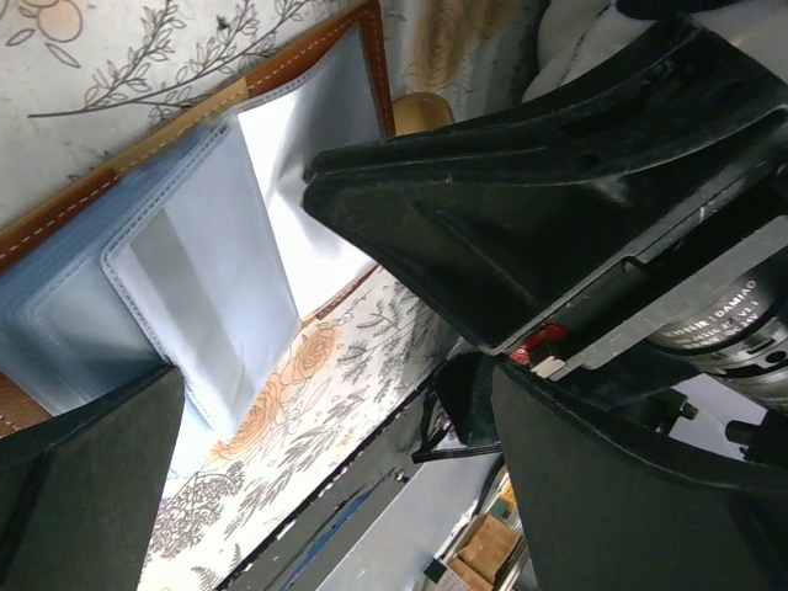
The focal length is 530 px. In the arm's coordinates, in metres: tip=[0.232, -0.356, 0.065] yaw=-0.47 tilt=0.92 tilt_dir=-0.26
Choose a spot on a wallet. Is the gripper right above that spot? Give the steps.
Wallet: at (49, 314)
Spot straight below the gripper: (250, 314)
Gap right in the image ≈ -0.053 m
Gap up in the image ≈ 0.037 m
Image right, in the arm's axes = (cos(yaw), sin(yaw)) = (cos(-0.47), sin(-0.47)) = (0.892, -0.453)
Image up, in the arm's axes = (-sin(yaw), cos(yaw)) = (0.453, 0.892)
Move = gap right × image right + gap up × image up = -0.053 × (0.892, -0.453) + 0.037 × (0.453, 0.892) = (-0.031, 0.057) m
Goal = tip + move = (0.232, -0.356) + (-0.031, 0.057) = (0.201, -0.299) m
Distance to move = √((-0.031)² + 0.057²) = 0.065 m
Lined up (within 0.02 m)? 0.065 ≥ 0.02, so no
